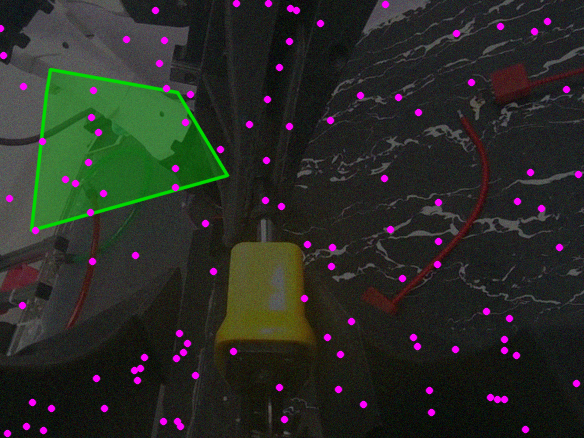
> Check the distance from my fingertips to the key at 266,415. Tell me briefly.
Around 0.053 m to the key at 266,415.
